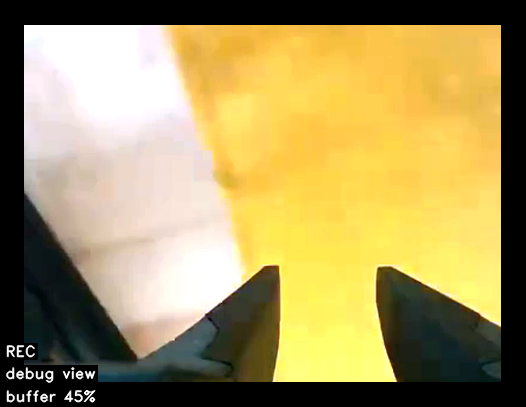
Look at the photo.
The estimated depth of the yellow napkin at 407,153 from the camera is 0.14 metres.
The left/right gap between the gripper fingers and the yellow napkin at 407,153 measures 0.03 metres to the right.
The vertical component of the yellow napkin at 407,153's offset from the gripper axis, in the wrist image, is 0.03 metres up.
